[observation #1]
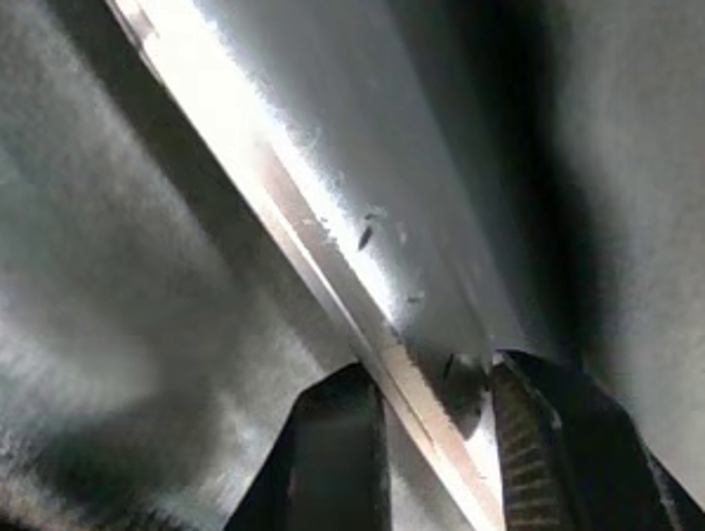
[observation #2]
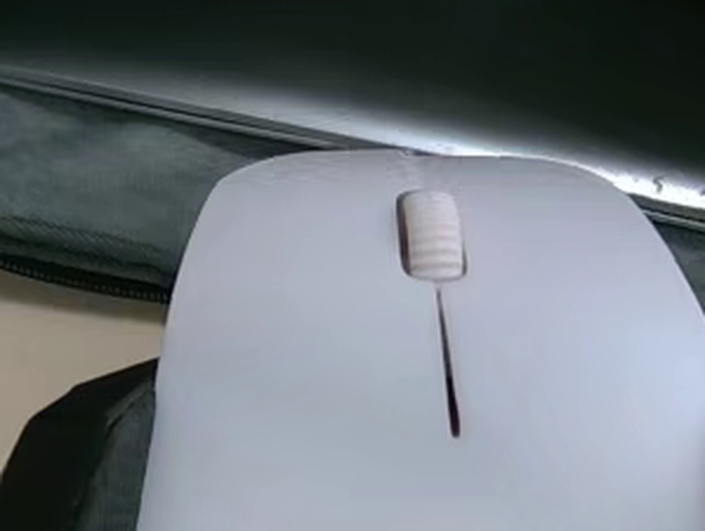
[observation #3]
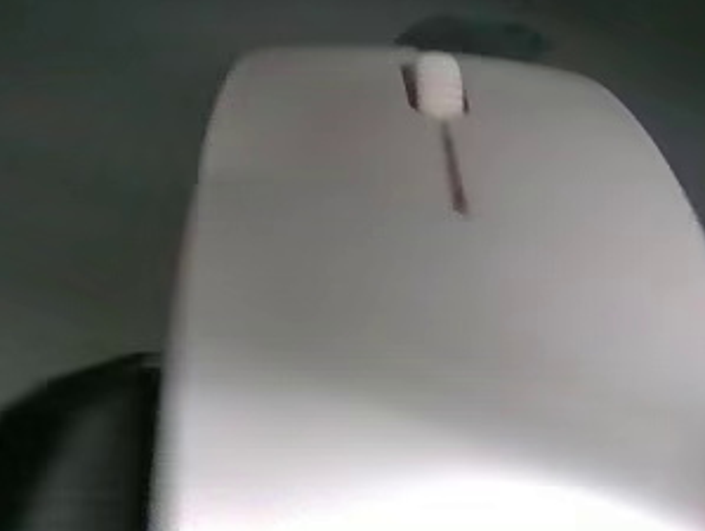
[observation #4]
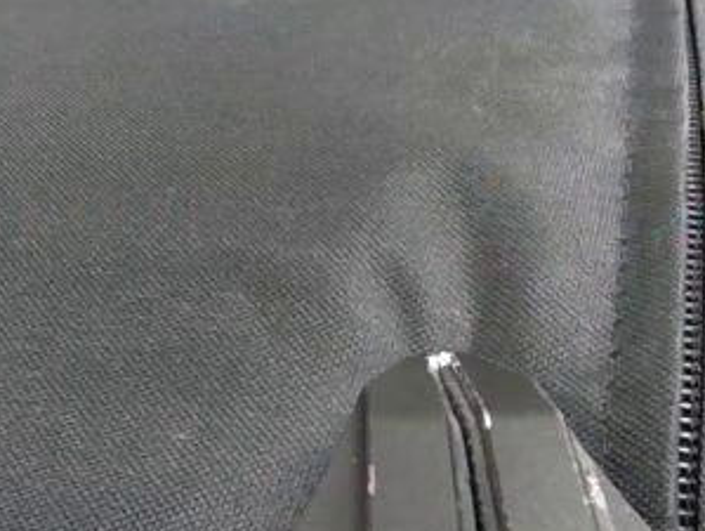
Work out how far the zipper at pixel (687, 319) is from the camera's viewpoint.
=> I'd estimate 10.9 cm.
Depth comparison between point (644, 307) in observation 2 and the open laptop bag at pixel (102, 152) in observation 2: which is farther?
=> The more distant is the open laptop bag at pixel (102, 152) in observation 2.
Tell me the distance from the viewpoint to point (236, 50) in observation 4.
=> About 16.3 cm from the camera.
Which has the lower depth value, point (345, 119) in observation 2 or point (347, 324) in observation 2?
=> Looks like point (347, 324) in observation 2.
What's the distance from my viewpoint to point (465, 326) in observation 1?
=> The depth is 10.6 cm.
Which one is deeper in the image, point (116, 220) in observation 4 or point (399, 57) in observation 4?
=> Point (399, 57) in observation 4 is the farther one.
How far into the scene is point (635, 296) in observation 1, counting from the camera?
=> Point (635, 296) in observation 1 sits about 11.2 cm away.
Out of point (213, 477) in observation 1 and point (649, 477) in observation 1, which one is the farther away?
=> That would be point (213, 477) in observation 1.
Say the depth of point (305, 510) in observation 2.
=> Close to 7.4 cm.
